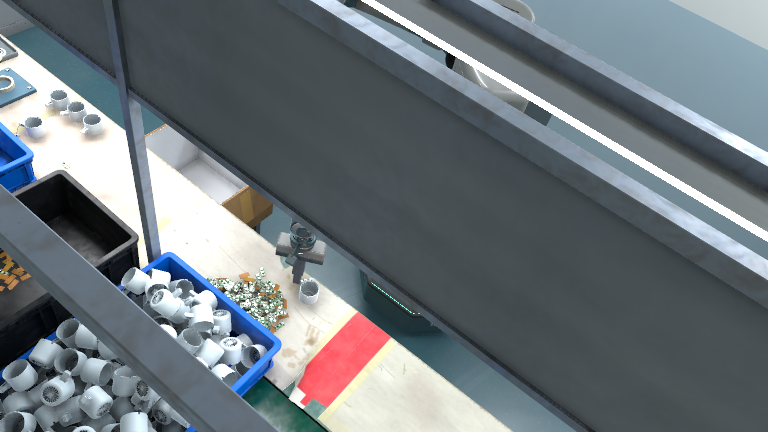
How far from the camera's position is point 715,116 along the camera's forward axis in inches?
108.39

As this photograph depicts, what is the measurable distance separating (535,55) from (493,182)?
194 millimetres

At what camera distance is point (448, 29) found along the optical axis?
0.865m

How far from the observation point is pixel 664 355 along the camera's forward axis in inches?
29.76

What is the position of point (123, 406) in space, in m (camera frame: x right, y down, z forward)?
(-0.572, 0.418, 1.357)

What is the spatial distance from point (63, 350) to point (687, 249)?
1277 mm

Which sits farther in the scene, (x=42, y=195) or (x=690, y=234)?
(x=42, y=195)

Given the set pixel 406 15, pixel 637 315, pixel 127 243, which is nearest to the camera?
pixel 637 315

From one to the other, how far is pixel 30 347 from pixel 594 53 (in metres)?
2.586

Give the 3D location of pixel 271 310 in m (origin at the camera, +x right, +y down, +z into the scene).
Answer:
(-0.307, 0.258, 1.688)

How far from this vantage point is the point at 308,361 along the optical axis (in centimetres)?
163.0

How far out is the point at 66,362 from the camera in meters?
1.393

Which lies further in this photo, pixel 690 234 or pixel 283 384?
pixel 283 384

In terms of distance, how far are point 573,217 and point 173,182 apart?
149.7 centimetres

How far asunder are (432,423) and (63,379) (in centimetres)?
87.2

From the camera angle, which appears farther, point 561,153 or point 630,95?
point 630,95

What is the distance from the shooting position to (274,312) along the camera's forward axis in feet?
5.567

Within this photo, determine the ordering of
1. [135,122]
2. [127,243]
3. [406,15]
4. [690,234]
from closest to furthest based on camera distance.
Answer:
[690,234] → [406,15] → [135,122] → [127,243]

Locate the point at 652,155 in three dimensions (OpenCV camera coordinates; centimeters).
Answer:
(34.0, -7.7, 78.3)

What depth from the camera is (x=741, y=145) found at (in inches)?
29.25

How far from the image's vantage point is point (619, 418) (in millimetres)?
869

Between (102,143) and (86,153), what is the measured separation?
0.203 ft

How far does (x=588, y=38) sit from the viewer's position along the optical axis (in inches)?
114.56
